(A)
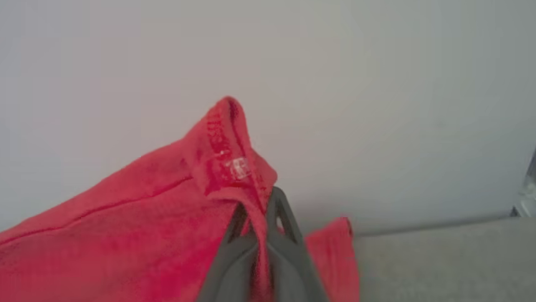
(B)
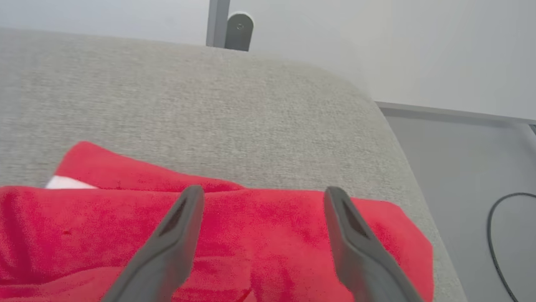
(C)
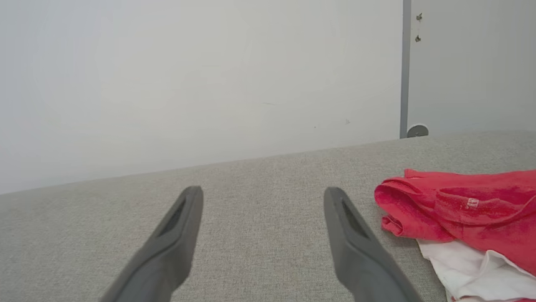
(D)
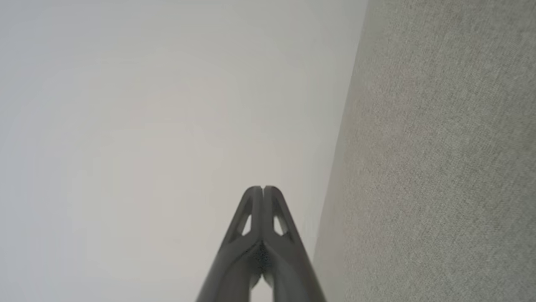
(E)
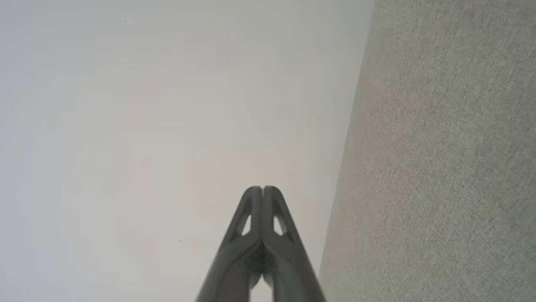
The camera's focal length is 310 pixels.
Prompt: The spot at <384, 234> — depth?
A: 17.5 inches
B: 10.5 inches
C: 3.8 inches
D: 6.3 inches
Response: B: 10.5 inches

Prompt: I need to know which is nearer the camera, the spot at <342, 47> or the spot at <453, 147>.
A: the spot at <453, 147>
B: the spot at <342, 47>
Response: A: the spot at <453, 147>

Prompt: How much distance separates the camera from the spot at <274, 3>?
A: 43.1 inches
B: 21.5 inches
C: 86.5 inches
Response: B: 21.5 inches

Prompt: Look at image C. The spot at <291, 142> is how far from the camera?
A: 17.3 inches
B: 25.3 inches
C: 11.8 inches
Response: B: 25.3 inches

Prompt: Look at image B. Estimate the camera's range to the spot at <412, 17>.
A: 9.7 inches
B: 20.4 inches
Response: B: 20.4 inches

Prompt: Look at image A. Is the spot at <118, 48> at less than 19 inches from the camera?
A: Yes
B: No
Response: A: Yes

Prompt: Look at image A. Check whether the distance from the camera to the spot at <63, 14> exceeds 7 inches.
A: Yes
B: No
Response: A: Yes

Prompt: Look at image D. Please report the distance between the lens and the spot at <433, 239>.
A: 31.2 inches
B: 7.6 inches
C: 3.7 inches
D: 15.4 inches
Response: B: 7.6 inches

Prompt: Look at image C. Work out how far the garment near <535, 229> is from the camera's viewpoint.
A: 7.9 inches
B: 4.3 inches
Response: A: 7.9 inches

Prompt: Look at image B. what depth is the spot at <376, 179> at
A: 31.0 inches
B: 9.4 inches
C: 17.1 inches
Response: B: 9.4 inches

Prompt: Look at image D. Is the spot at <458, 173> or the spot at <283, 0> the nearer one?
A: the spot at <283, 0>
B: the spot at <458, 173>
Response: B: the spot at <458, 173>

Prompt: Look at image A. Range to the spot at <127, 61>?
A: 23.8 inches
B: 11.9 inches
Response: B: 11.9 inches

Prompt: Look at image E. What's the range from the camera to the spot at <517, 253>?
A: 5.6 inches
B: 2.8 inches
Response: A: 5.6 inches

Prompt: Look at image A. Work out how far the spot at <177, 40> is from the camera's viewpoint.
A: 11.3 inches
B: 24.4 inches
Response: A: 11.3 inches

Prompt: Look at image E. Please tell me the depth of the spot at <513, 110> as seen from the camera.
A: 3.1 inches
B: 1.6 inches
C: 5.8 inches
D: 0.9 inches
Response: C: 5.8 inches

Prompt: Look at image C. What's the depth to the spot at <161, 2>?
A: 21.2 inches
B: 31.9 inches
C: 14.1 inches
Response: A: 21.2 inches

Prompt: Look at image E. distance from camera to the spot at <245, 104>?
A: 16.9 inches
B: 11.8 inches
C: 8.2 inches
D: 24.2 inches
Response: D: 24.2 inches

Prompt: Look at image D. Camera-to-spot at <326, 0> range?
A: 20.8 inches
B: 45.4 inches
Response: A: 20.8 inches

